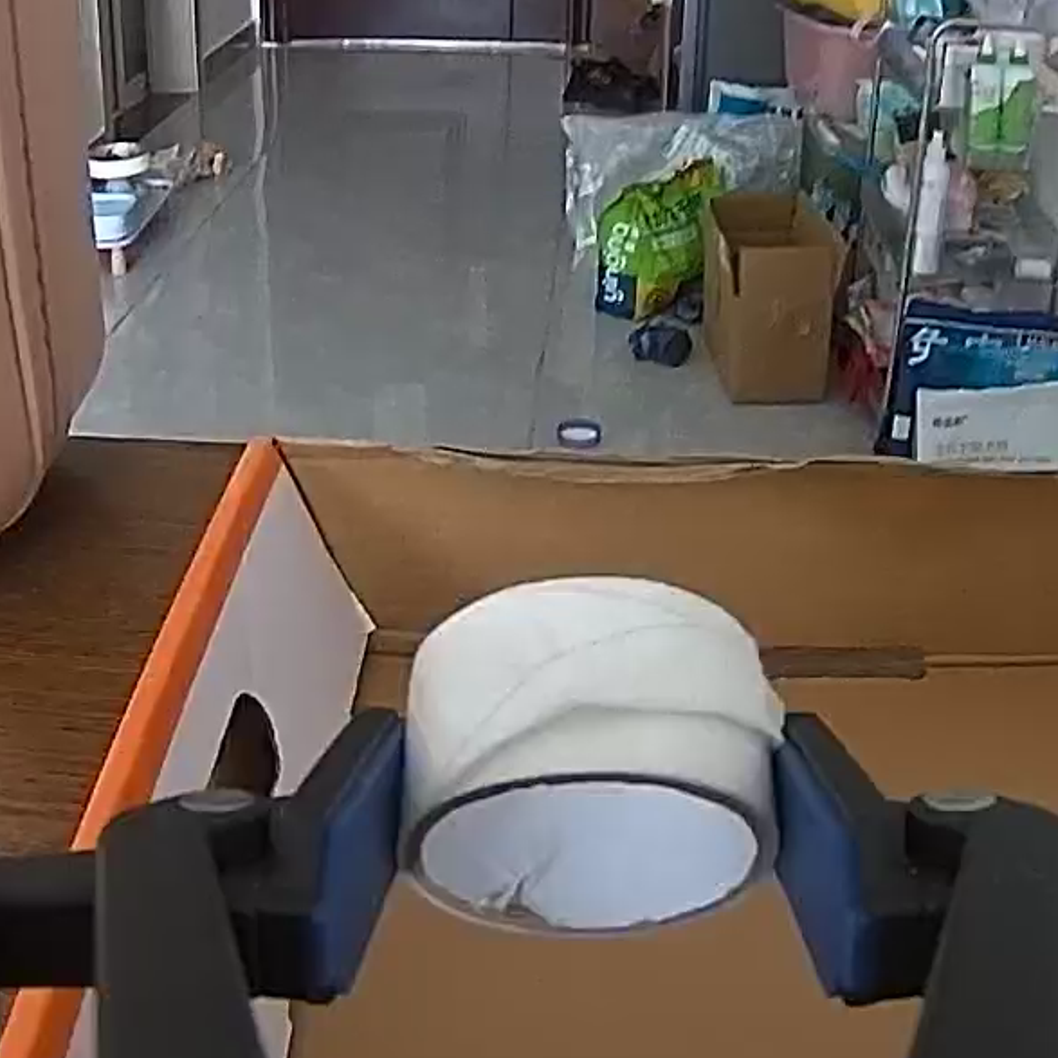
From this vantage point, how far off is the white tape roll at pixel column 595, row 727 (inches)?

It's about 5.3 inches away.

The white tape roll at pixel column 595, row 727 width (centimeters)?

3.7 centimeters, roughly.

